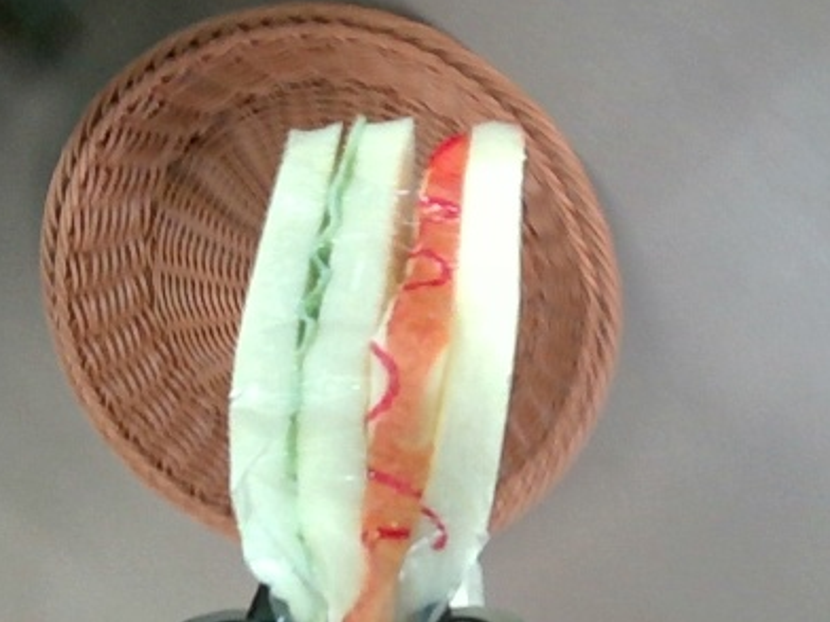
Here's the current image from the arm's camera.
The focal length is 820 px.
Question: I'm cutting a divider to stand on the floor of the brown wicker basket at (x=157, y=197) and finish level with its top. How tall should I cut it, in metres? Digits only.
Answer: 0.04

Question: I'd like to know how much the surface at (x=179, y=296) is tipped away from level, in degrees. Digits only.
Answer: 3

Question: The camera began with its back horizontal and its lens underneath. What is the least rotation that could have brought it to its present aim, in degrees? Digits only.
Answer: 21

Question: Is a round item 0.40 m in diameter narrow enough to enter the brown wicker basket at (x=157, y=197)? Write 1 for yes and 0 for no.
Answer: 0

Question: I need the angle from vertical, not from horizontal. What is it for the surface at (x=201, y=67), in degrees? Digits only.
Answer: 29

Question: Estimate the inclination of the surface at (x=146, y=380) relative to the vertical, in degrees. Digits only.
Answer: 35

